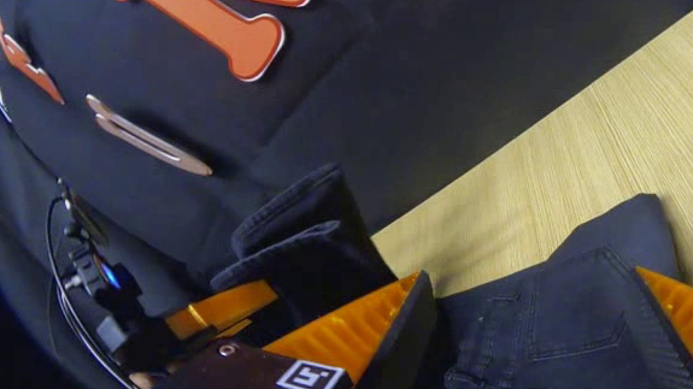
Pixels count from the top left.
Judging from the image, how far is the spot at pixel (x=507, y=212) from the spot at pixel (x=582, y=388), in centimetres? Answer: About 30.1 cm, straight-line.
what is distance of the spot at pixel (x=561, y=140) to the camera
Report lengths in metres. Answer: The spot at pixel (x=561, y=140) sits about 0.447 m away.
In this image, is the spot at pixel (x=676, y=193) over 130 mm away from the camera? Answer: Yep.
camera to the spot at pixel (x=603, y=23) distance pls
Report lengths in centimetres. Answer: I'd say 34.2 cm.
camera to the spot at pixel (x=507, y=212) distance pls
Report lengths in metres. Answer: It's 0.491 m away.
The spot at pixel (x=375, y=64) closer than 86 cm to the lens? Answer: Yep.
